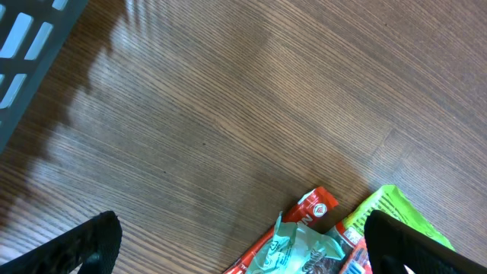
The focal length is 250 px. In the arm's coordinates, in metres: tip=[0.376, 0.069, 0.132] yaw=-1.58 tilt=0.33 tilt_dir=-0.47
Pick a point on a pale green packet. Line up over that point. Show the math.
Pale green packet: pixel (298, 246)
Going straight down, the gripper lands at: (220, 148)
Gap right in the picture ≈ 0.065 m
Gap up in the picture ≈ -0.080 m
Picture right, in the arm's axes = (cos(yaw), sin(yaw)) = (cos(-1.58), sin(-1.58)) = (-0.009, -1.000)
Picture up, in the arm's axes = (-sin(yaw), cos(yaw)) = (1.000, -0.009)
Move = gap right × picture right + gap up × picture up = 0.065 × (-0.009, -1.000) + (-0.080) × (1.000, -0.009) = (-0.081, -0.064) m
New position = tip + move = (0.376, 0.069) + (-0.081, -0.064) = (0.295, 0.005) m
Distance to move = √((-0.081)² + (-0.064)²) = 0.103 m
Lined up before the move (within 0.02 m)? 0.103 ≥ 0.02, so no
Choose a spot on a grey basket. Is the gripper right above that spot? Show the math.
Grey basket: pixel (38, 21)
Going straight down, the gripper lands at: (220, 148)
Gap right in the picture ≈ -0.109 m
Gap up in the picture ≈ 0.091 m
Picture right, in the arm's axes = (cos(yaw), sin(yaw)) = (cos(-1.58), sin(-1.58)) = (-0.009, -1.000)
Picture up, in the arm's axes = (-sin(yaw), cos(yaw)) = (1.000, -0.009)
Move = gap right × picture right + gap up × picture up = -0.109 × (-0.009, -1.000) + 0.091 × (1.000, -0.009) = (0.092, 0.108) m
New position = tip + move = (0.376, 0.069) + (0.092, 0.108) = (0.468, 0.177) m
Distance to move = √(0.092² + 0.108²) = 0.142 m
Lined up (within 0.02 m)? 0.142 ≥ 0.02, so no
